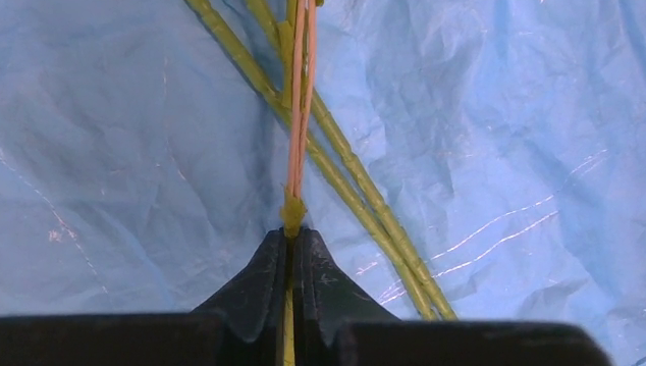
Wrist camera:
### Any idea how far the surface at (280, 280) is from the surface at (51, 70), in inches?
3.4 in.

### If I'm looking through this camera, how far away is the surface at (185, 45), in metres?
0.121 m.

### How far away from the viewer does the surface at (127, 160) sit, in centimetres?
12.8 cm.

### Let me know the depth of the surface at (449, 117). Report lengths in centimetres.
13.9 cm.

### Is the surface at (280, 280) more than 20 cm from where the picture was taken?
No.

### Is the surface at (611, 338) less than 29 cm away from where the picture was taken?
Yes.

